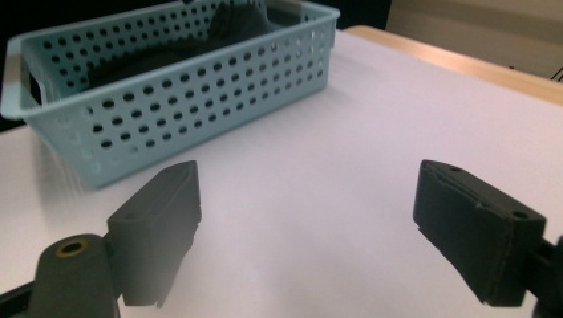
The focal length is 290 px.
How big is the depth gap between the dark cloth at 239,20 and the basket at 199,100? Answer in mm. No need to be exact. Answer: Roughly 150 mm
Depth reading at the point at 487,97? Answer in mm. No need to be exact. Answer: Roughly 307 mm
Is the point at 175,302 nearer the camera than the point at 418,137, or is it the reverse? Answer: The point at 175,302
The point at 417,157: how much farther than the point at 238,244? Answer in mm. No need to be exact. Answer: Roughly 50 mm
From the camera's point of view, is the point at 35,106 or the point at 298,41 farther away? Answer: The point at 298,41
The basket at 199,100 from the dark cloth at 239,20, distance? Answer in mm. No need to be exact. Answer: Roughly 207 mm
